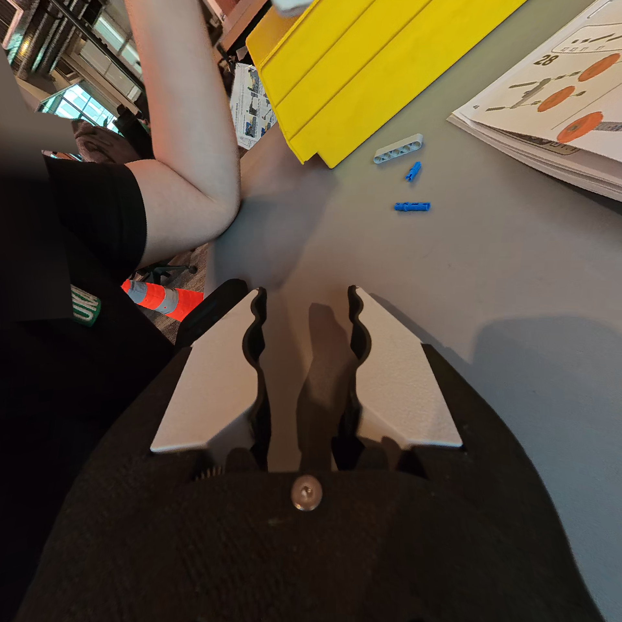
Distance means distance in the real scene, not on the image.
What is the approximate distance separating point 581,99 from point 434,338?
13.4 cm

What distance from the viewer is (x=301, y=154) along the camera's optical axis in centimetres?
24.4

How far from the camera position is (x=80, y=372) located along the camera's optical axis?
18.8 cm

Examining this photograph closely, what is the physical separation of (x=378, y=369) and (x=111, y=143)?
2554 mm

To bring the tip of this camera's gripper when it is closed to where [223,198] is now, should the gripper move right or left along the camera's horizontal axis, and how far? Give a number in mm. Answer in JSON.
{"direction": "left", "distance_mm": 109}

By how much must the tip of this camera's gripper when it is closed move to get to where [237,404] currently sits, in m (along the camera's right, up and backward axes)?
(-0.018, -0.039, 0.082)

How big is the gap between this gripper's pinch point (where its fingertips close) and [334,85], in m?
0.176

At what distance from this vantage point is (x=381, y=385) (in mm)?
77

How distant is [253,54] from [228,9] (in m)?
2.364

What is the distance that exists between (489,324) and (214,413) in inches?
4.82

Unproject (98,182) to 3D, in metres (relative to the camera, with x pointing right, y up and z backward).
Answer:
(-0.208, 0.125, -0.255)

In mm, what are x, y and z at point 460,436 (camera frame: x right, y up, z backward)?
(37, -31, -64)

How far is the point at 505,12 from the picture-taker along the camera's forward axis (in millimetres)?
200

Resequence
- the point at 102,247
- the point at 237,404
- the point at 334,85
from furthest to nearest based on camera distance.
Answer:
the point at 102,247 > the point at 334,85 > the point at 237,404

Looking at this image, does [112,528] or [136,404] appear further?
[136,404]

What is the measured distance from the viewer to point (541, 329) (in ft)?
0.358

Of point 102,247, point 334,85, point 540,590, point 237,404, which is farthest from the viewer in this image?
point 102,247

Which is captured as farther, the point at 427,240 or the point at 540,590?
the point at 427,240

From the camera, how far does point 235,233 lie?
0.348m

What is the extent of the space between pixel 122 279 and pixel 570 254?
0.387 metres

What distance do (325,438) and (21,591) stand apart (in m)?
0.172

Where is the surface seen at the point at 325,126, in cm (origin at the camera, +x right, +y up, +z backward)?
(1.3, 16.3, -23.0)

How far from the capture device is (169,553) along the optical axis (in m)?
0.043

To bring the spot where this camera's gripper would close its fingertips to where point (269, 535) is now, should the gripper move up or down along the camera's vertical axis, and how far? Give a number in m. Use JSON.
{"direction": "down", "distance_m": 0.052}

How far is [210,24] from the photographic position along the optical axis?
14.597 feet

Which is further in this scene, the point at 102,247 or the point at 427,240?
the point at 102,247

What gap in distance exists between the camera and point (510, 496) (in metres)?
0.053
